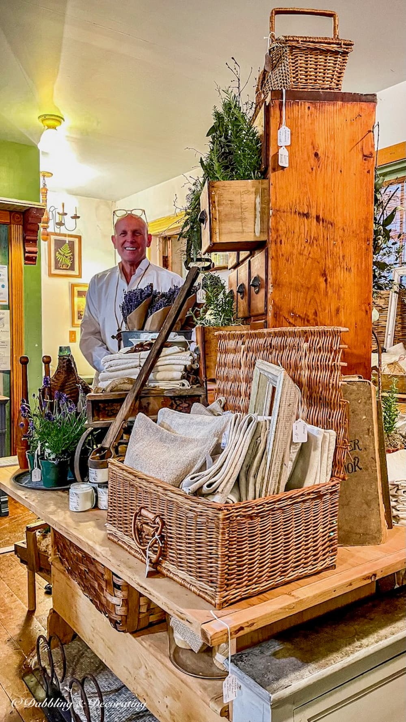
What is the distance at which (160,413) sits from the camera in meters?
1.44

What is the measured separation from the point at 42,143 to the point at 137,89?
1.15 metres

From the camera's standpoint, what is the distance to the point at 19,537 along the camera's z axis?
10.5 feet

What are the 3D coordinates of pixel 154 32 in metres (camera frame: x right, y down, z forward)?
(-0.23, -1.55, 2.60)

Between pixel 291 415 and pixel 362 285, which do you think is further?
pixel 362 285

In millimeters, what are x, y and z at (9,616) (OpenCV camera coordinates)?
(-811, 1074, 2312)

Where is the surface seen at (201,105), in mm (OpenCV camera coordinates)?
(-9, -1623, 3494)

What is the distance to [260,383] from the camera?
1.32 m

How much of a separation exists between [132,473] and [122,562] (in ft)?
0.62

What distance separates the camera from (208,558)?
3.23 ft

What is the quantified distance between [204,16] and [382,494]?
7.29 feet

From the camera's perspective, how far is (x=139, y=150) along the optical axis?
170 inches

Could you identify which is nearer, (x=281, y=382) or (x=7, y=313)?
(x=281, y=382)

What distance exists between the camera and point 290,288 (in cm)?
145

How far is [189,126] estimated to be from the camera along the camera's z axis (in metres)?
3.85

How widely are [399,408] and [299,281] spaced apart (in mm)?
1077

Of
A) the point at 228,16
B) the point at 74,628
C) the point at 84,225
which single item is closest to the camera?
the point at 74,628

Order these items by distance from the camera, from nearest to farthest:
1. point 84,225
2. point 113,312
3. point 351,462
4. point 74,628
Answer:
point 351,462
point 74,628
point 113,312
point 84,225

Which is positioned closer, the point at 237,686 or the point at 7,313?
the point at 237,686

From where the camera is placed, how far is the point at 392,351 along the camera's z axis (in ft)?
8.38

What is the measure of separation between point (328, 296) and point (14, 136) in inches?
141

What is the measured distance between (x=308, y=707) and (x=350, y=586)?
0.25 metres

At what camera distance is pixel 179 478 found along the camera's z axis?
114 centimetres
